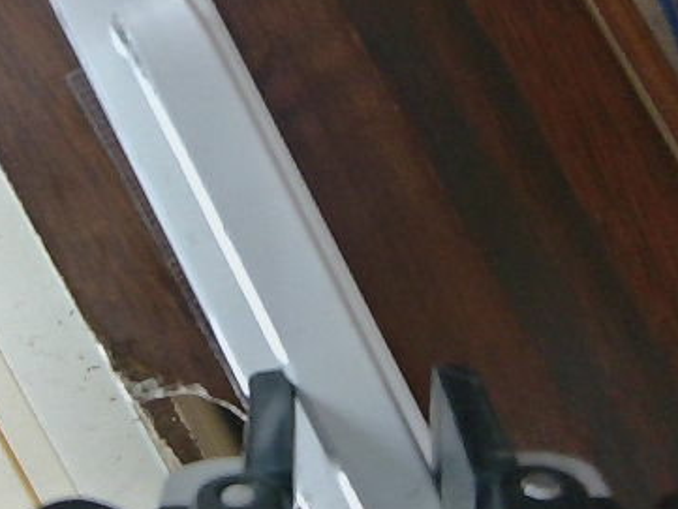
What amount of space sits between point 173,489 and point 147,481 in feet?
0.54

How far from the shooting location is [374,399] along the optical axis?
5.96 inches

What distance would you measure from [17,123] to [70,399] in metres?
0.12

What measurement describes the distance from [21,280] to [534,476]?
20.1cm

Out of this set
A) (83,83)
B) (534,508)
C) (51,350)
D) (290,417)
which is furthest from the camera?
(51,350)

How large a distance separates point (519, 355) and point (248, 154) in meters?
0.09

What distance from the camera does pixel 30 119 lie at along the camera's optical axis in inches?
7.28

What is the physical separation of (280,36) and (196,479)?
0.345 feet

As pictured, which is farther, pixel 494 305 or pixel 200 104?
pixel 494 305

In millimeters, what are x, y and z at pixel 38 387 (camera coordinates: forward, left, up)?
(273, 93, -41)

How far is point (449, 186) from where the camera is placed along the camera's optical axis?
0.28m

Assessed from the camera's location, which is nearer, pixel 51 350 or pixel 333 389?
pixel 333 389

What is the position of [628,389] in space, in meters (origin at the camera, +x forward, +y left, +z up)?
(0.290, -0.092, -0.043)

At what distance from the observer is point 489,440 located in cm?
13.0

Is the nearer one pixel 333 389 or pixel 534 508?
pixel 534 508

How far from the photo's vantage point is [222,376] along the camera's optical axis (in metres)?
0.19

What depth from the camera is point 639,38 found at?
290 mm

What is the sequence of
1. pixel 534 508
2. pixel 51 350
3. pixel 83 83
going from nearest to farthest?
1. pixel 534 508
2. pixel 83 83
3. pixel 51 350

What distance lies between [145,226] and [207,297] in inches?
1.22

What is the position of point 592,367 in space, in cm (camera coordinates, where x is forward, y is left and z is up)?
(28.9, -8.1, -3.6)

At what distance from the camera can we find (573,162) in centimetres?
28.8

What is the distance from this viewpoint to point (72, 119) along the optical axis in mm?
185

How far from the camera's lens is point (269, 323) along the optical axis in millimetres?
150
